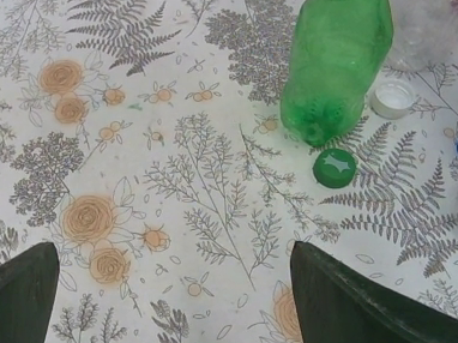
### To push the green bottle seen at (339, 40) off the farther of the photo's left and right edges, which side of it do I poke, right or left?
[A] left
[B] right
B

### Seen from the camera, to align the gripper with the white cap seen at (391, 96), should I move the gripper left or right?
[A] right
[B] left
A

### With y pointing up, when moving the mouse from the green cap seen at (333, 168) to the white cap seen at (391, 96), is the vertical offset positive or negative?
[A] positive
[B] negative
A

